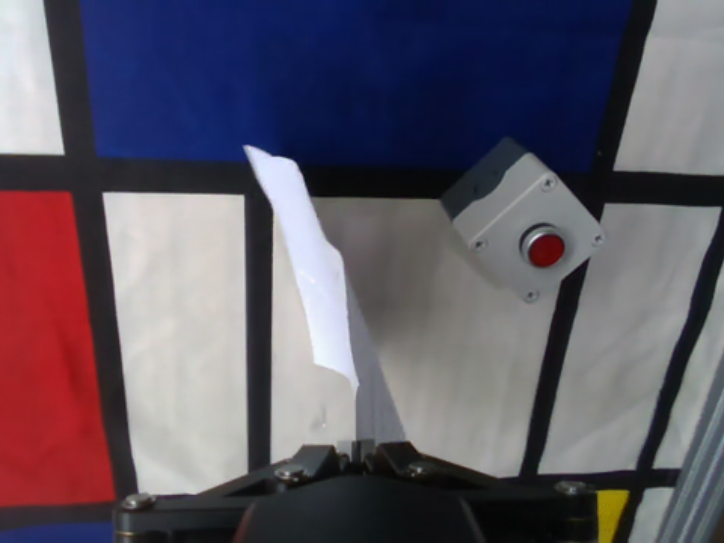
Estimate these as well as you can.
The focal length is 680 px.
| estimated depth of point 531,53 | 48cm |
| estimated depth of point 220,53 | 45cm |
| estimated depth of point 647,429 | 67cm |
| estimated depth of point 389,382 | 60cm |
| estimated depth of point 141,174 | 49cm |
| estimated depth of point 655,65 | 50cm |
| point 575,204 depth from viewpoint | 45cm |
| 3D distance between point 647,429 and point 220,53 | 52cm |
